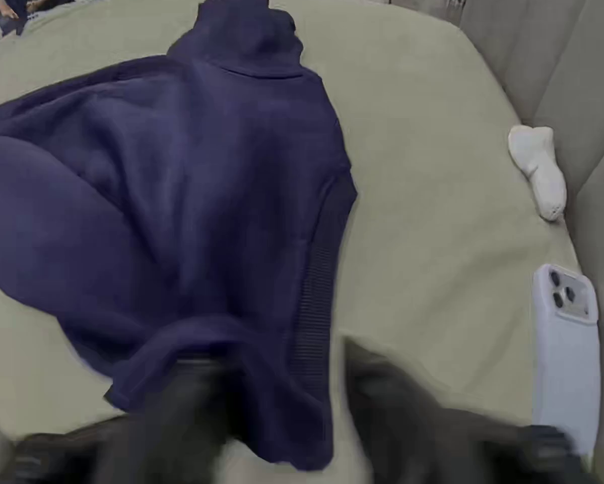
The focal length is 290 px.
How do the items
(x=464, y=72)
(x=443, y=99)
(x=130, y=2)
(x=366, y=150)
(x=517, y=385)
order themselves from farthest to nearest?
(x=130, y=2), (x=464, y=72), (x=443, y=99), (x=366, y=150), (x=517, y=385)

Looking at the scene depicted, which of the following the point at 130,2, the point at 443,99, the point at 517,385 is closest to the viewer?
the point at 517,385

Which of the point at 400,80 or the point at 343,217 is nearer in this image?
the point at 343,217

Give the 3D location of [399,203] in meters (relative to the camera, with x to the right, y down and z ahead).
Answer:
(0.075, -0.029, 0.210)

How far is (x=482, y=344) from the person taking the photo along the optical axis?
0.528 feet

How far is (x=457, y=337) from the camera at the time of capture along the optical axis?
6.45 inches

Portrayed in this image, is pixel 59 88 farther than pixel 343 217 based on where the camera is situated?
Yes

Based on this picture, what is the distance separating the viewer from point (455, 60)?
424 mm

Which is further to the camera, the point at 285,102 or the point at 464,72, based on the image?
the point at 464,72

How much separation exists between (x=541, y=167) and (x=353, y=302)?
260mm

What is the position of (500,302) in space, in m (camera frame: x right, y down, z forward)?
(0.142, 0.046, 0.173)

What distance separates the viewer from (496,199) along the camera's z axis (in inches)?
8.96

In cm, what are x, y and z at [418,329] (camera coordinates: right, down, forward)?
(7.3, 5.6, 16.6)

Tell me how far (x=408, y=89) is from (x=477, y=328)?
0.293 metres

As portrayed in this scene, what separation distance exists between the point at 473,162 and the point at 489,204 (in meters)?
0.056

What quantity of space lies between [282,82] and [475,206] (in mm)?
222

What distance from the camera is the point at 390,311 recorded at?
170 millimetres

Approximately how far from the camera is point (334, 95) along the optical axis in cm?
28.2

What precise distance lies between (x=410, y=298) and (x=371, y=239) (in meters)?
0.048

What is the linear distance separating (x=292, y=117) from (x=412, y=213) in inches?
5.10

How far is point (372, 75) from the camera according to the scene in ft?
1.059

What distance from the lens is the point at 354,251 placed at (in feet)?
0.626

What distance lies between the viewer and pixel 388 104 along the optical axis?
28.7 cm
